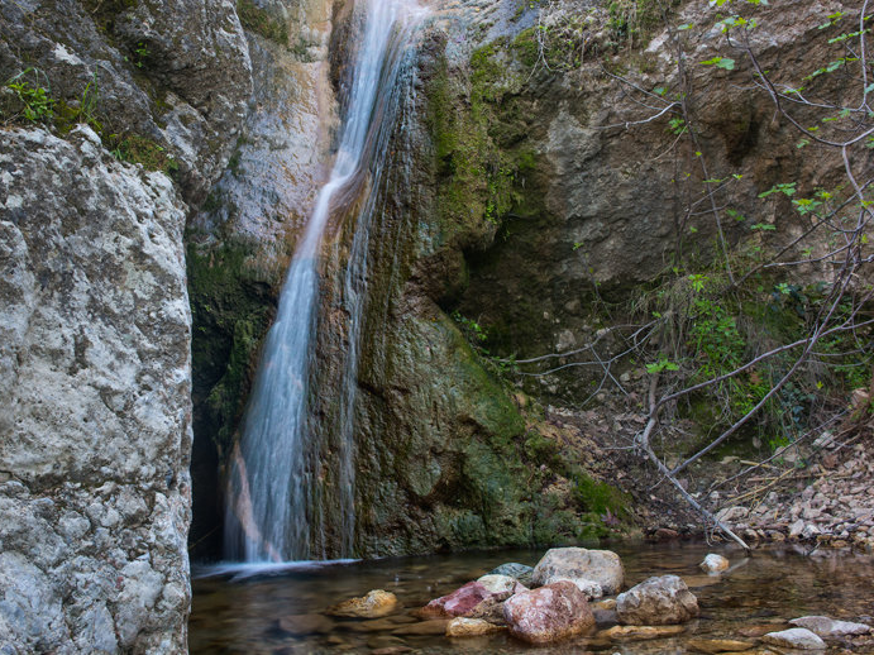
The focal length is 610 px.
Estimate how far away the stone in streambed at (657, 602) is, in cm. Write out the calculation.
Endpoints: (616, 602), (697, 598)
True span: about 37.8 cm
Span in pixels = sqrt((697 - 616)^2 + (602 - 598)^2) = 81 px
Depth = focal length * true span / span in pixels = 610 * 37.8 / 81 = 284.7 cm
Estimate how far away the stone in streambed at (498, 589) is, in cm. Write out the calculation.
Endpoints: (475, 582), (526, 587)
True span: about 28.9 cm
Span in pixels = sqrt((526 - 475)^2 + (587 - 582)^2) = 51 px
Depth = focal length * true span / span in pixels = 610 * 28.9 / 51 = 345.7 cm
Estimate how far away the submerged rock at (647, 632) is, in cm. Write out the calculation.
Endpoints: (601, 632), (681, 632)
True span: about 35.6 cm
Span in pixels = 681 - 601 = 80 px
Depth = focal length * true span / span in pixels = 610 * 35.6 / 80 = 271.4 cm
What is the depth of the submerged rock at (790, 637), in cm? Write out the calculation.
Endpoints: (762, 639), (826, 644)
True span: about 25.1 cm
Span in pixels = sqrt((826 - 762)^2 + (644 - 639)^2) = 64 px
Depth = focal length * true span / span in pixels = 610 * 25.1 / 64 = 239.2 cm
